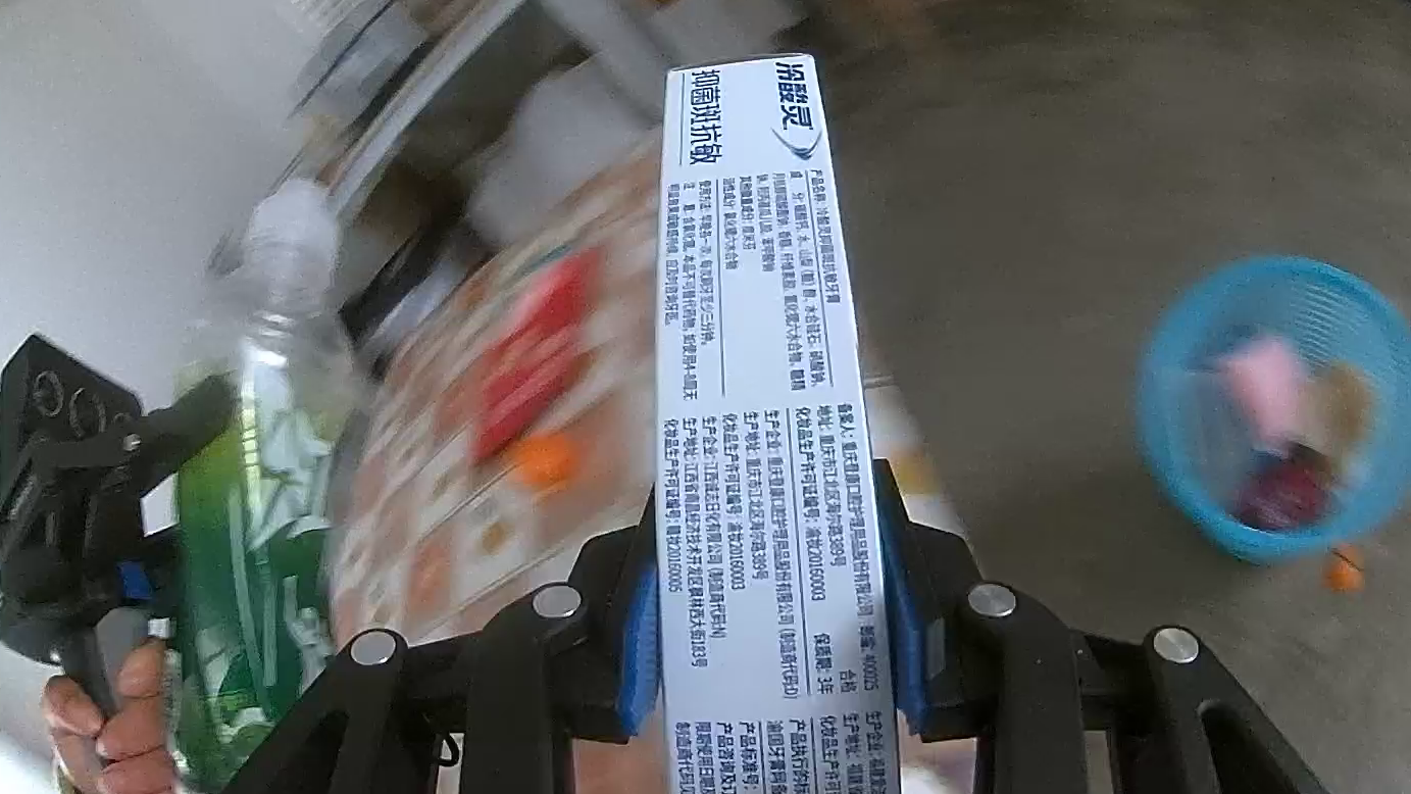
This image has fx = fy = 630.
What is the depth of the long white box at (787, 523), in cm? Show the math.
Physical span ~ 3.5 cm
Edge pixels: (657, 532), (877, 517)
Span in pixels = sqrt((877 - 657)**2 + (532 - 517)**2) = 221 px
Distance from the camera = focal length * physical span / span in pixels = 630 * 3.5 / 221 = 10.0 cm
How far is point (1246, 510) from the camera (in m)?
0.395
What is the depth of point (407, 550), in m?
0.480
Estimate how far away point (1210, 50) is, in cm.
82.3
